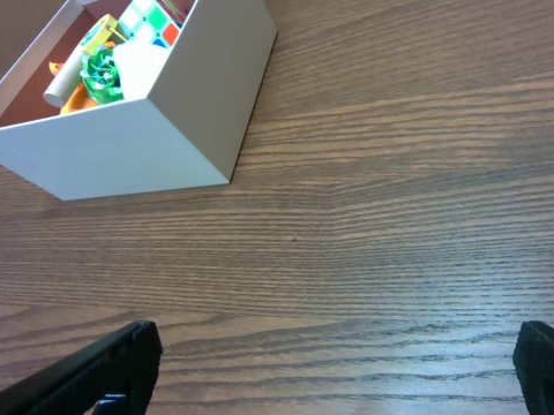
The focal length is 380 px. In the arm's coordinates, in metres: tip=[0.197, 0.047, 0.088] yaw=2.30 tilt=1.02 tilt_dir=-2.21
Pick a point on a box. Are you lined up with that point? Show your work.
Box: at (155, 143)
Spot straight below the gripper: (397, 387)
Gap right in the image ≈ -0.144 m
Gap up in the image ≈ 0.148 m
Image right, in the arm's axes = (cos(yaw), sin(yaw)) = (cos(2.30), sin(2.30)) = (-0.666, 0.746)
Image up, in the arm's axes = (-sin(yaw), cos(yaw)) = (-0.746, -0.666)
Move = gap right * image right + gap up * image up = -0.144 * (-0.666, 0.746) + 0.148 * (-0.746, -0.666) = (-0.015, -0.206) m
New position = tip + move = (0.197, 0.047) + (-0.015, -0.206) = (0.182, -0.159) m
Length of the move = sqrt((-0.015)^2 + (-0.206)^2) = 0.207 m
Lined up (within 0.02 m)? 0.207 >= 0.02, so no
